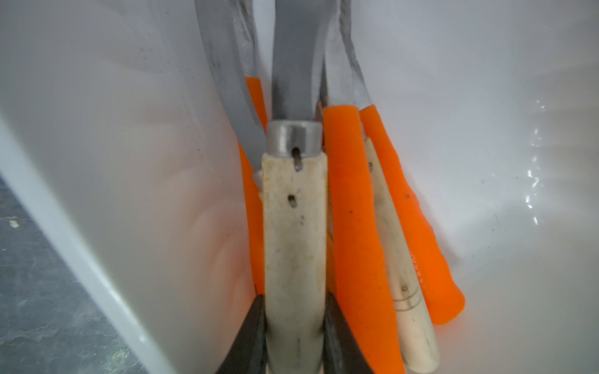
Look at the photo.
Input: Were the photo printed and hung upside down on a wall, which of the pale wooden handle at pixel [419, 346] or the grey-bladed small sickle at pixel [213, 31] would be seen nearer the floor?
Output: the grey-bladed small sickle
Input: If crop_x is updated from the grey-bladed small sickle at pixel [213, 31]'s center x to the pale wooden handle at pixel [419, 346]'s center x, does the crop move toward the right or left?
Output: right
Input: Would someone who claims the pale wooden handle at pixel [419, 346] lies left of the image centre be mistaken?
Output: yes
Input: Which side of the photo, bottom or top, should a crop start from so that the grey-bladed small sickle at pixel [213, 31] disappears before the pale wooden handle at pixel [419, 346]?
Output: top
